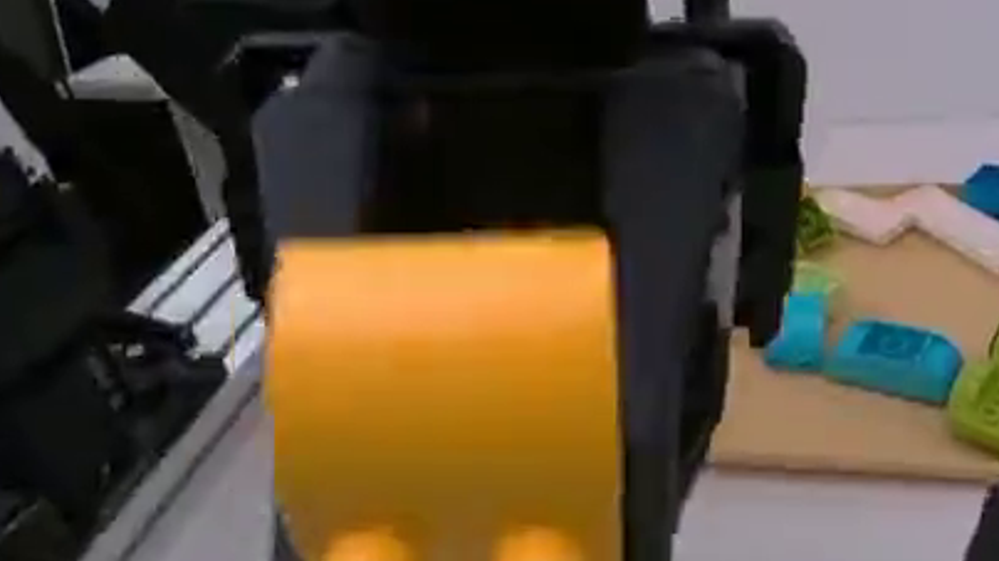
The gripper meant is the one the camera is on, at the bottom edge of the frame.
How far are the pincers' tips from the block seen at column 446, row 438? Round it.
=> 2 cm, roughly.
